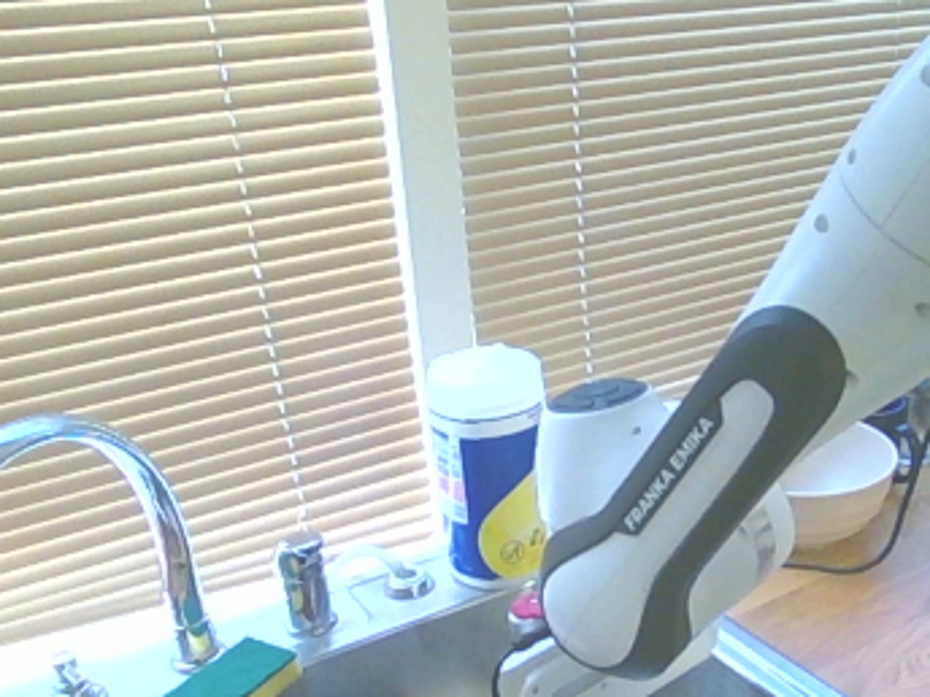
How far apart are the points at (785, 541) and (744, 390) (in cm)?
18.9
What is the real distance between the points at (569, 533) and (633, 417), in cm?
10.9
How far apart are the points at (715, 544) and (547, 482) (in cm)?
18.4
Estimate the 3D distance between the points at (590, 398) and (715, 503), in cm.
18.9
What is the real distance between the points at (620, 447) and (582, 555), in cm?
11.1
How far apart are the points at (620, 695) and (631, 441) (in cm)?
21.8
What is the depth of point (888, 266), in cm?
47.9
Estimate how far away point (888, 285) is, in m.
0.482
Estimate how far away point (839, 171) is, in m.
0.494
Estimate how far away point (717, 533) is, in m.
0.542
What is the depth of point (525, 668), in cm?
73.2
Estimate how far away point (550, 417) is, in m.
0.700
